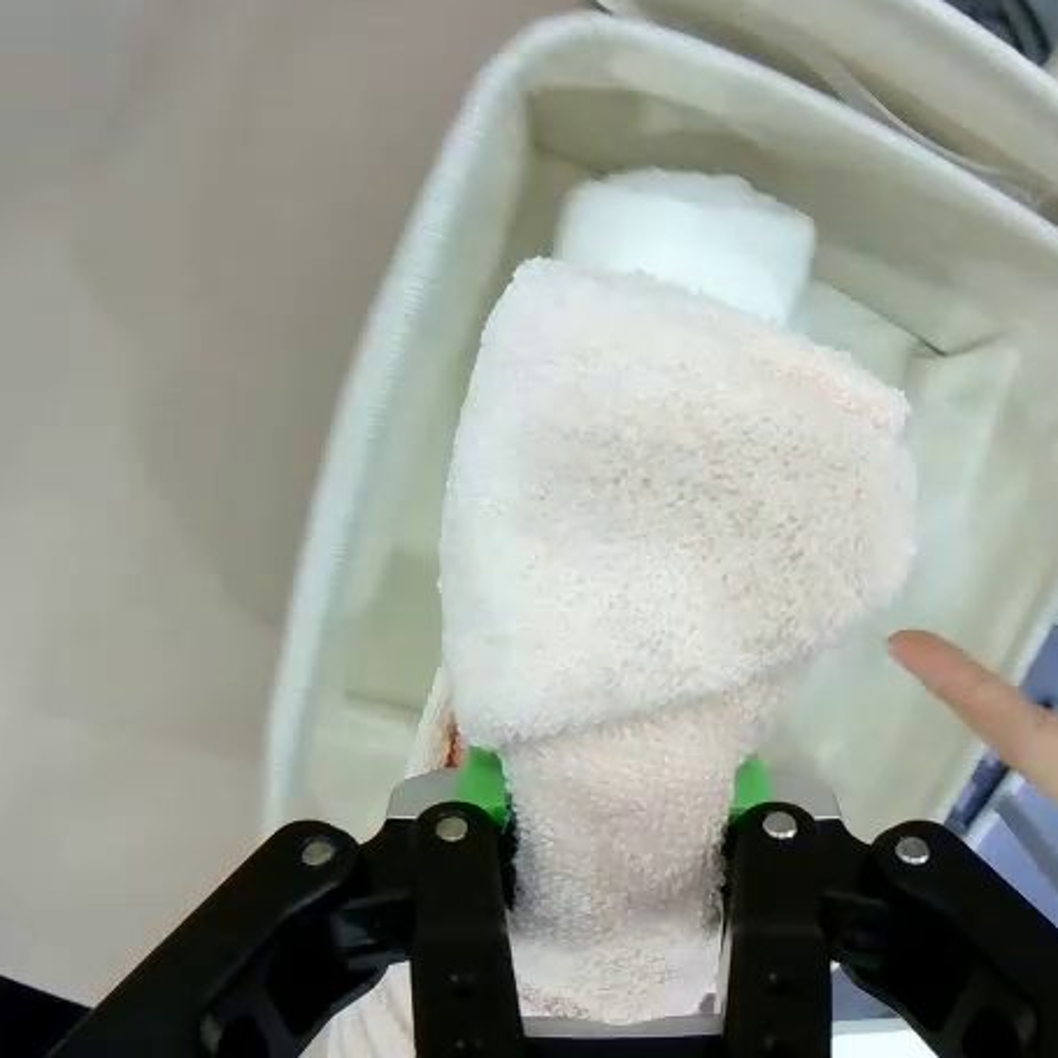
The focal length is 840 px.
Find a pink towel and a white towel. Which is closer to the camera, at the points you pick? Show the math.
Pink towel: pixel (675, 526), depth ~ 11.4 cm
White towel: pixel (687, 242), depth ~ 22.4 cm
Depths: 11.4 < 22.4
Closer to the camera: pink towel
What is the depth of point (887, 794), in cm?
31.7
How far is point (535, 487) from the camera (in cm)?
11.6
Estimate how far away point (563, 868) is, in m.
0.12
